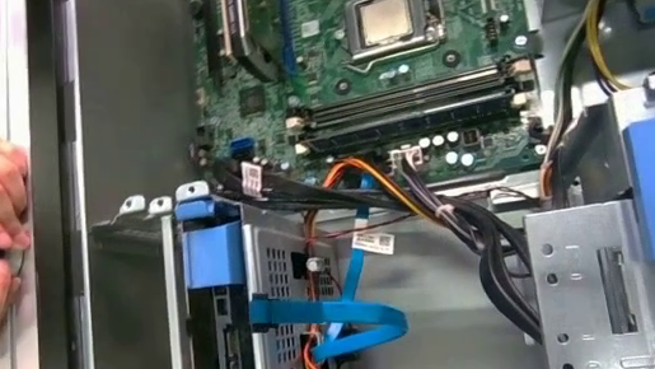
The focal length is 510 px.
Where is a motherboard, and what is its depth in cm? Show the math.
Location: (372, 43)
Opposite edges: (196, 55), (528, 52)
Apparent size = √((528 - 196)² + (55 - 52)²) = 332 px
True size ≈ 25.2 cm
Depth = focal length · true size / apparent size = 510 · 25.2 / 332 = 38.7 cm
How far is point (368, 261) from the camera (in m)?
0.367
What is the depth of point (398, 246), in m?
0.360
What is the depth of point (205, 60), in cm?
41.2
